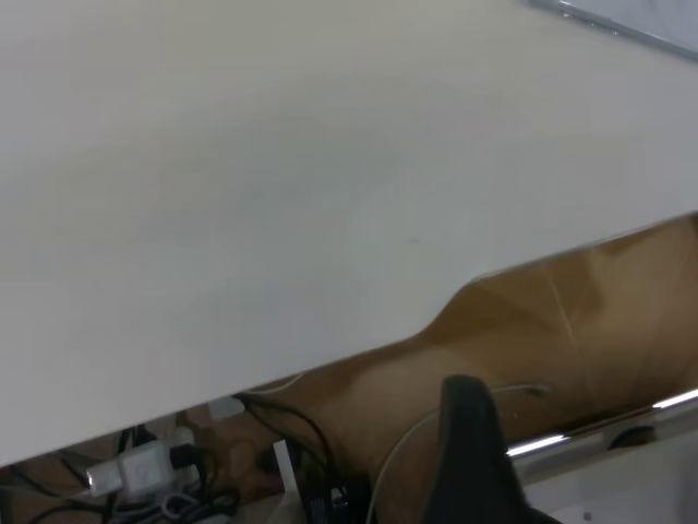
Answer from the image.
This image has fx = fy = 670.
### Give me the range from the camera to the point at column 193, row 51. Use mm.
About 470 mm.

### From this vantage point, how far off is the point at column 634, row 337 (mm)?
About 1188 mm.

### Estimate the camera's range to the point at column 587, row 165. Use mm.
About 461 mm.

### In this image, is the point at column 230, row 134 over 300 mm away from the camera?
Yes.

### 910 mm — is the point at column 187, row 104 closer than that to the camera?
Yes.

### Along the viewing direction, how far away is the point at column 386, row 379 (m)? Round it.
About 1.14 m.

